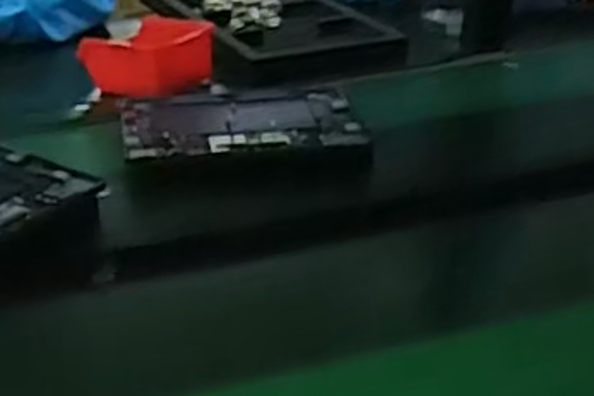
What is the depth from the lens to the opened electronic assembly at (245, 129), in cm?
104.2
